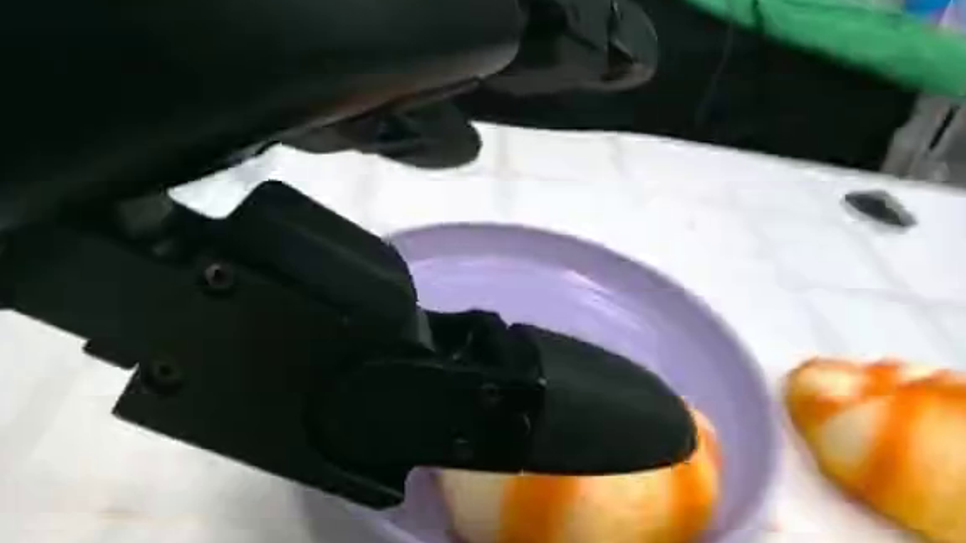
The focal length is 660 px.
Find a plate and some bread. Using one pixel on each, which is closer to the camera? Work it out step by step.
Plate: at (557, 294), depth ≈ 34.3 cm
Bread: at (574, 511), depth ≈ 19.4 cm
Comparison: 19.4 < 34.3
Closer to the camera: bread
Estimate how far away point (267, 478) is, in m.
0.228
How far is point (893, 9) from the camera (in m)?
0.874
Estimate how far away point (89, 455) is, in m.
0.221
